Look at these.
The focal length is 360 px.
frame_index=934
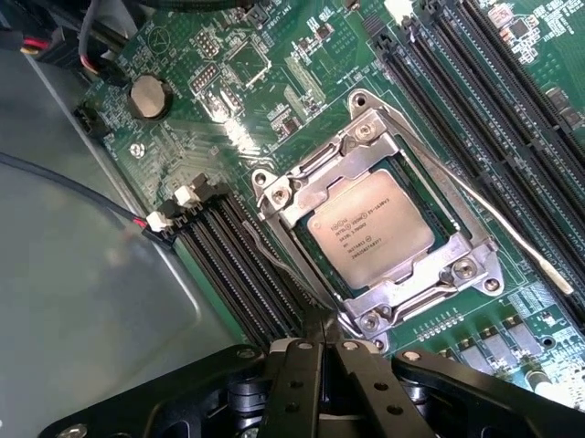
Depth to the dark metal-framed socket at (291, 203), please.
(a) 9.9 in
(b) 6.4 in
(b)
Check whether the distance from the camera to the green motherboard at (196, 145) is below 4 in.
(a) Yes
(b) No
(b)
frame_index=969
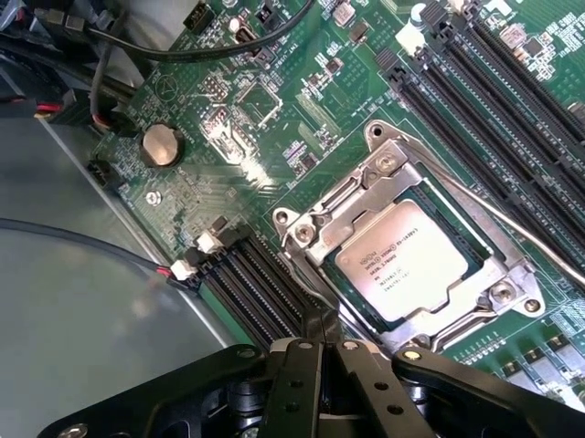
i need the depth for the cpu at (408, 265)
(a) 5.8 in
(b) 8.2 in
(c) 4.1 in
(a)
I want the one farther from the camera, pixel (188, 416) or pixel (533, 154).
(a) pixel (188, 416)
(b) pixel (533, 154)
(b)
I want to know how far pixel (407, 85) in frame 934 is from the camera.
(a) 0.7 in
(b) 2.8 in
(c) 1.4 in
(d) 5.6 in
(d)
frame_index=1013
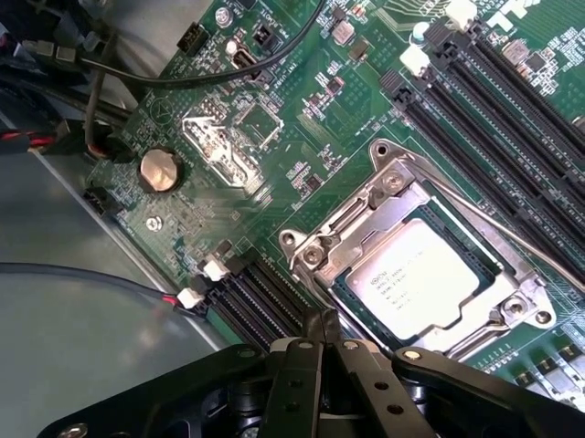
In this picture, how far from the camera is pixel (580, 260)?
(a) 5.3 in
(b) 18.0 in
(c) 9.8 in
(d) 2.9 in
(a)
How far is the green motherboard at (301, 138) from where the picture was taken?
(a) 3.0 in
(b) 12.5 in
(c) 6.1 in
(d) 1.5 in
(c)
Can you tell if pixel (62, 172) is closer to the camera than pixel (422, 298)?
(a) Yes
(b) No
(b)
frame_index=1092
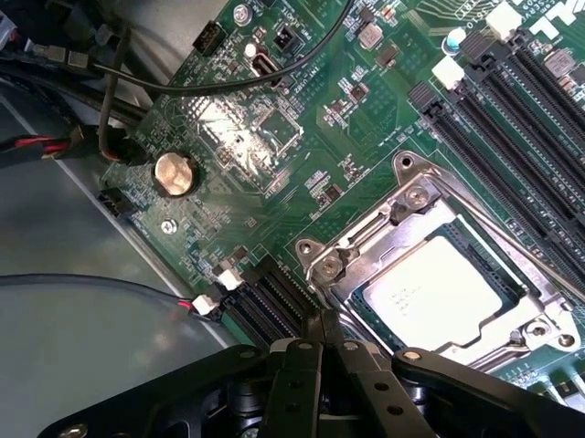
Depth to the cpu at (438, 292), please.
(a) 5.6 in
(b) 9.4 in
(a)
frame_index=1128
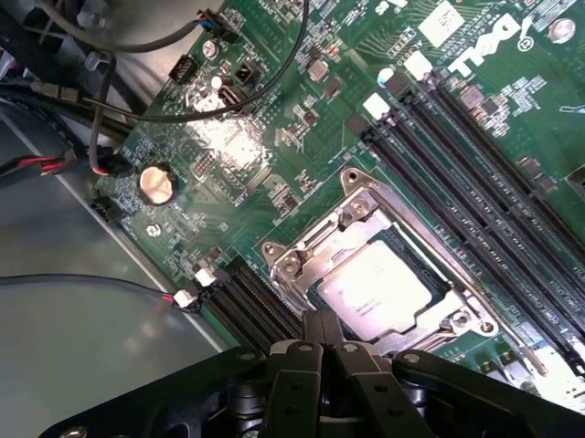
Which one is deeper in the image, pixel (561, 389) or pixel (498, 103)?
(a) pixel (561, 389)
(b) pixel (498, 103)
(a)
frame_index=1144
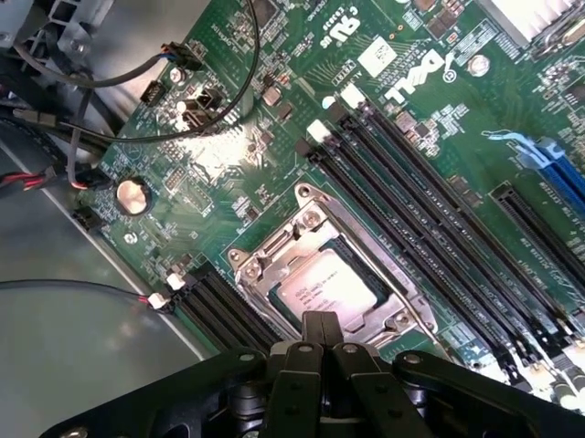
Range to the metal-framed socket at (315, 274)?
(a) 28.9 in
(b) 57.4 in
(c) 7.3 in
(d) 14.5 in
(c)
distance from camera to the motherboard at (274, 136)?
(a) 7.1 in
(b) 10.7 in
(a)
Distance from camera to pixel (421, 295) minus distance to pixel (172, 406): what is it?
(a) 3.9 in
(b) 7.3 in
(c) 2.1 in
(a)
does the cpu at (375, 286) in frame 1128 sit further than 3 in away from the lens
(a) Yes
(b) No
(a)
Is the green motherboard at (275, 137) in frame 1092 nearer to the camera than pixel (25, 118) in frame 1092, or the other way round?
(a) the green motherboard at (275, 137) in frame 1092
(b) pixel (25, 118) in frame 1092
(a)
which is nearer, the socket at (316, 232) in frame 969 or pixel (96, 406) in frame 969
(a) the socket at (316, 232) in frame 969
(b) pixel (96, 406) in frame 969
(b)
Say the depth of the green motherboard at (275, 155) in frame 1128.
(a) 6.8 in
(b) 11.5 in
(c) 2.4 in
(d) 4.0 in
(a)
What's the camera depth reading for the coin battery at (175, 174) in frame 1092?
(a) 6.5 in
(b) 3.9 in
(a)
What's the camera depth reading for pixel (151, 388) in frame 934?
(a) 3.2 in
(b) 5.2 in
(a)
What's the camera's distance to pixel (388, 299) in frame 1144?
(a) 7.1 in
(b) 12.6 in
(a)
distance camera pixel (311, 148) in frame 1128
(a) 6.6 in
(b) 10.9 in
(a)
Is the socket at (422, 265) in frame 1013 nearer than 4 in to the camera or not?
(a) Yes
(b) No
(b)
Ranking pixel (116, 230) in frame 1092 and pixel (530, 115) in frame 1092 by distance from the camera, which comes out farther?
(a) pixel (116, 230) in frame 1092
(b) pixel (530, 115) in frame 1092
(a)
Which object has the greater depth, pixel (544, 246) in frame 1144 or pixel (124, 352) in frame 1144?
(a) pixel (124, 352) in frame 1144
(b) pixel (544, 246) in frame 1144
(a)
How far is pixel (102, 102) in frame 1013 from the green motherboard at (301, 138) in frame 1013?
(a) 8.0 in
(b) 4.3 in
(b)
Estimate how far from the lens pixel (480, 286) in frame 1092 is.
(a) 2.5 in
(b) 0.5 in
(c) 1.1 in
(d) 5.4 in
(d)
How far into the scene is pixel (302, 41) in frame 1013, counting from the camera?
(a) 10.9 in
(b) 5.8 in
(b)
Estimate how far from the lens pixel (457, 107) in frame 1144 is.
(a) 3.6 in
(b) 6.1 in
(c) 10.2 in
(b)
